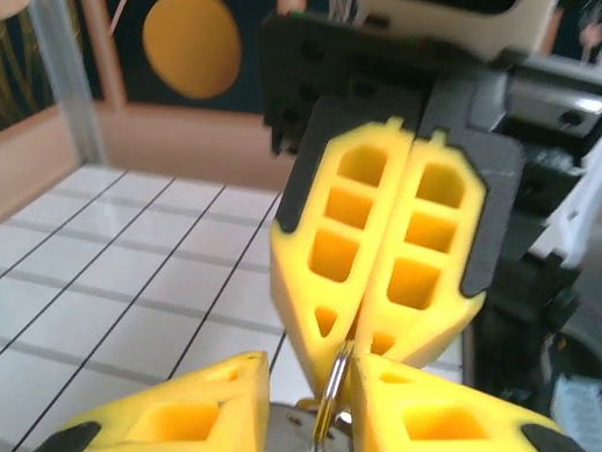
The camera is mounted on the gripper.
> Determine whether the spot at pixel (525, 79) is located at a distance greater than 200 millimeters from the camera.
No
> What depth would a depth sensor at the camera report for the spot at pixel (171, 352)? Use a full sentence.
The depth of the spot at pixel (171, 352) is 519 millimeters.
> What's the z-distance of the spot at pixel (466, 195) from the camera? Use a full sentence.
Along the camera's viewing axis, the spot at pixel (466, 195) is 108 millimeters out.
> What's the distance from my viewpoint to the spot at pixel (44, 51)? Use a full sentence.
The distance between the lens and the spot at pixel (44, 51) is 800 millimeters.
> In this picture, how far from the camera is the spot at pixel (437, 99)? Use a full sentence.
The depth of the spot at pixel (437, 99) is 116 millimeters.
